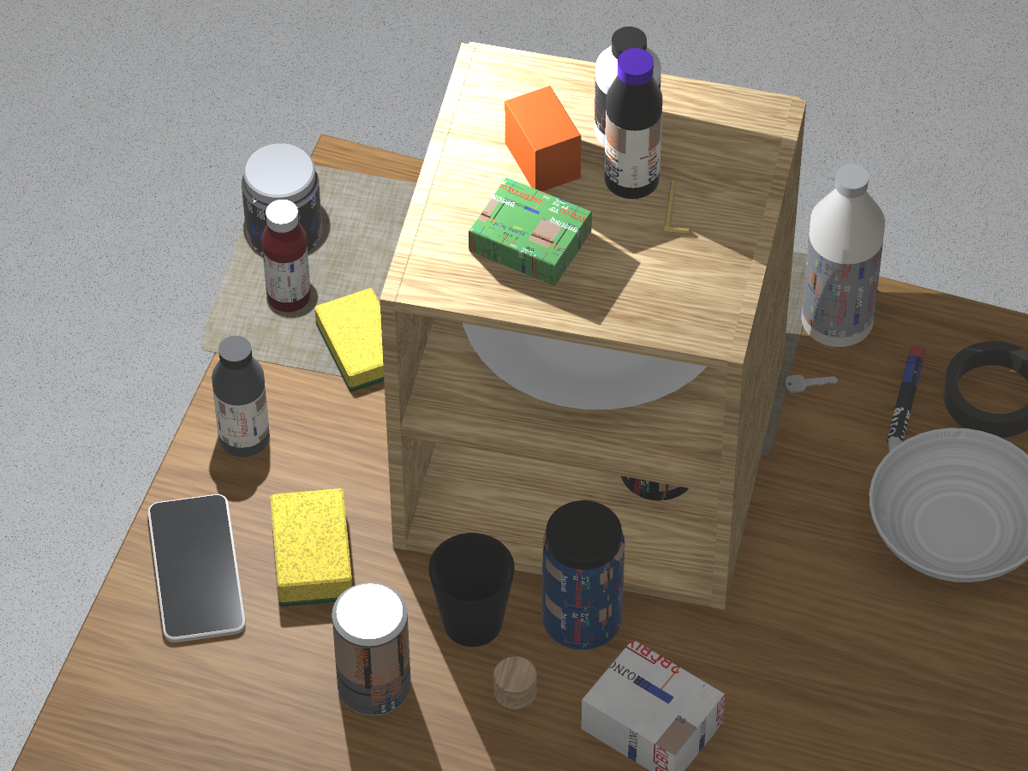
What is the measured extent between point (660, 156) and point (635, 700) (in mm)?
479

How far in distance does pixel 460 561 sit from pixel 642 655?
0.625ft

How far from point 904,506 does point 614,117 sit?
541 mm

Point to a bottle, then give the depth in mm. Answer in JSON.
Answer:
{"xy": [633, 127], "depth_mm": 3135}

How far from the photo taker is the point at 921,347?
3.559 meters

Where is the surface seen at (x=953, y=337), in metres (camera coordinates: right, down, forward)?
(0.423, -0.047, 3.585)

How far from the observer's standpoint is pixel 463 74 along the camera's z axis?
3296 millimetres

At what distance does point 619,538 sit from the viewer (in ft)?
10.734

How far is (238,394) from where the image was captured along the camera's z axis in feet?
11.239

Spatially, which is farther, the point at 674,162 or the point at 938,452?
the point at 938,452

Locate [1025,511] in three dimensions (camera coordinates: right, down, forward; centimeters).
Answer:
(47.2, 11.7, 344.2)

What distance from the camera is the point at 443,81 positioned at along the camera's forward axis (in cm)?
464.9

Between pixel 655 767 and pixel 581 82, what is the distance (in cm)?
60.8

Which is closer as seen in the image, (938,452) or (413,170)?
(938,452)

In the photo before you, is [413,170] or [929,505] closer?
[929,505]

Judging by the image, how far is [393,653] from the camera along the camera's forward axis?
10.683 ft

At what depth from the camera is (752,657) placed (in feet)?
11.039

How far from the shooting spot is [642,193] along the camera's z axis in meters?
3.206

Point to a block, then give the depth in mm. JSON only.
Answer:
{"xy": [542, 139], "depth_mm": 3176}
